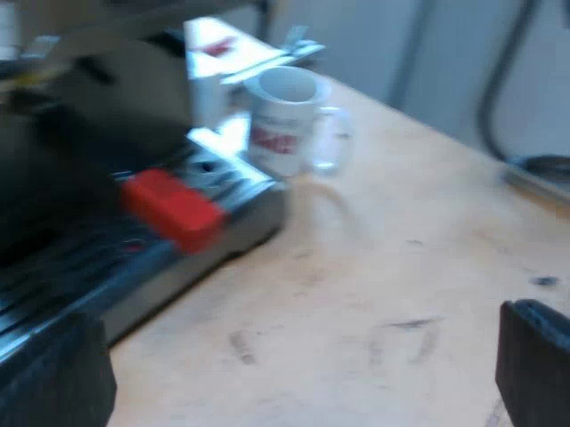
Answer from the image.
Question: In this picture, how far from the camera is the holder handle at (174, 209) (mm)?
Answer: about 247 millimetres

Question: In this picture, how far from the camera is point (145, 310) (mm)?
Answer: about 411 millimetres

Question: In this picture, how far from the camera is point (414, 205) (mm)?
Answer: about 597 millimetres

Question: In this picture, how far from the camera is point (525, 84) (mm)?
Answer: about 1347 millimetres

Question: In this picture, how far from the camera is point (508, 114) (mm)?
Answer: about 1414 millimetres

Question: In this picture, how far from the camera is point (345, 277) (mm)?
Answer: about 499 millimetres

